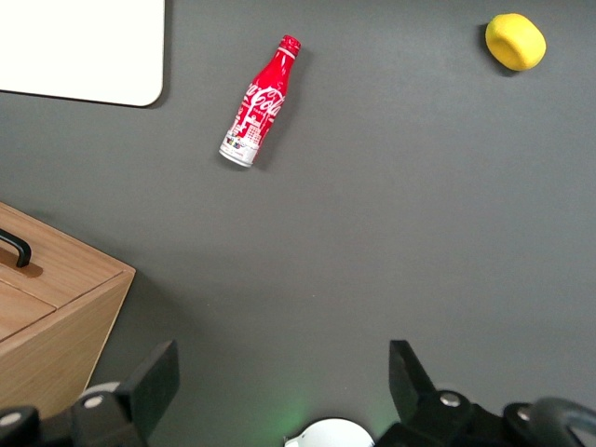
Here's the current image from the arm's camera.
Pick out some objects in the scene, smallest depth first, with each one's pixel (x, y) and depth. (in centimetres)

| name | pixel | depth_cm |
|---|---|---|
| wooden box | [59, 311] | 44.3 |
| yellow lemon | [512, 39] | 46.3 |
| red coca-cola bottle | [265, 95] | 49.8 |
| white rectangular board | [112, 51] | 52.8 |

